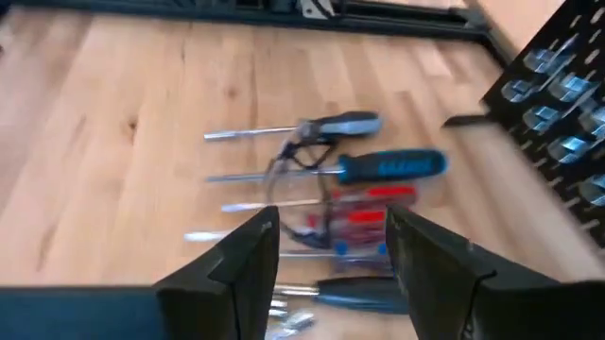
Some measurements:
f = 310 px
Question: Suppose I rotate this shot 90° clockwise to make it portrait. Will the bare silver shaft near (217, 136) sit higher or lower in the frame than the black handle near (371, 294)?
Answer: higher

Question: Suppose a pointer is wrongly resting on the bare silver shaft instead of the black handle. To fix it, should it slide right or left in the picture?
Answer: right

